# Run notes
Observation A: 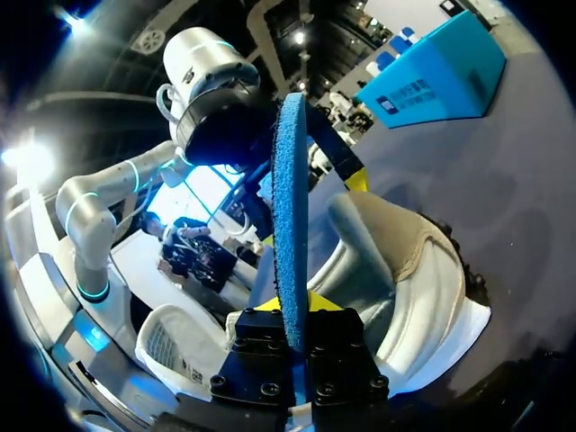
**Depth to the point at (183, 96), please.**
Around 152mm

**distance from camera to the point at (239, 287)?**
Around 1408mm

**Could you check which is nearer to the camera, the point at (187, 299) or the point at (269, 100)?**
The point at (269, 100)

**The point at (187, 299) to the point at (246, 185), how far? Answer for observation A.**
Around 3100mm

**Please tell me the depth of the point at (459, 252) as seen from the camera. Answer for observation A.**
Around 118mm

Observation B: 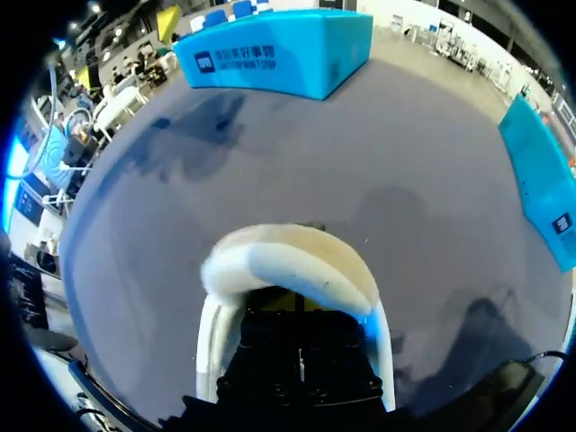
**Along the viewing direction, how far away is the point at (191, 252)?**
Around 166mm

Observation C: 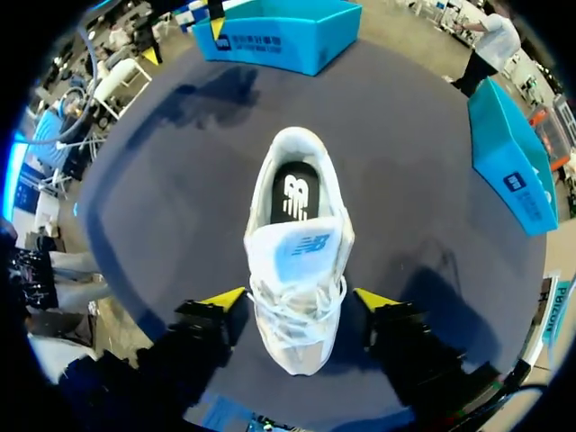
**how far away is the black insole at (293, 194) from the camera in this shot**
Around 226mm

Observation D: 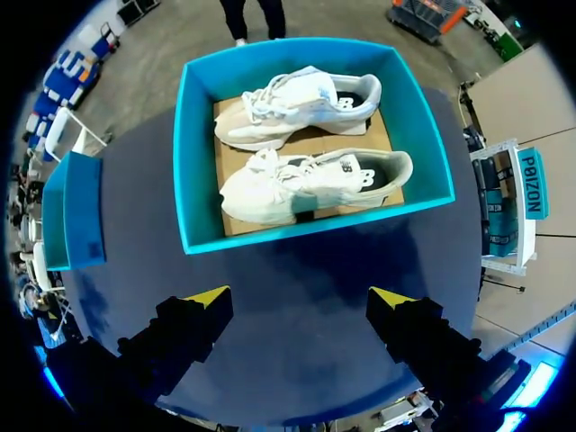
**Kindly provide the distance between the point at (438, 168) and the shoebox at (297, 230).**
Around 239mm

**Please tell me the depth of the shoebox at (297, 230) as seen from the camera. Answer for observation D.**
Around 196mm

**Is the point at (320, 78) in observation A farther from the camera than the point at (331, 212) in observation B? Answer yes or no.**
Yes

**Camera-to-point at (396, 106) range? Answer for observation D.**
Around 283mm

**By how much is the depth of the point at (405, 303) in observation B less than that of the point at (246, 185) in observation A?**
57mm

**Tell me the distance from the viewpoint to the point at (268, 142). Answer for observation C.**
Around 291mm

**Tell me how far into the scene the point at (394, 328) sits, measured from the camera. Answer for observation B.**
Around 127mm

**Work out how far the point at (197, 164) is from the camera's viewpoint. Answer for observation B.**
Around 213mm

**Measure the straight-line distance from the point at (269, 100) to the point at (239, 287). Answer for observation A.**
Around 1492mm

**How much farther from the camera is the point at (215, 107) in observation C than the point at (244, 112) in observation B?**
65mm

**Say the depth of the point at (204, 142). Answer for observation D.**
Around 269mm

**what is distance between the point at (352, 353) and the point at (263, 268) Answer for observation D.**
Around 286mm

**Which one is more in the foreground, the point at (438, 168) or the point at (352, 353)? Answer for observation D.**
The point at (438, 168)

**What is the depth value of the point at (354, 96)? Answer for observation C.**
Around 311mm

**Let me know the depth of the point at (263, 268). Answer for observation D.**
Around 332mm

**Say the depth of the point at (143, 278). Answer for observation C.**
Around 250mm

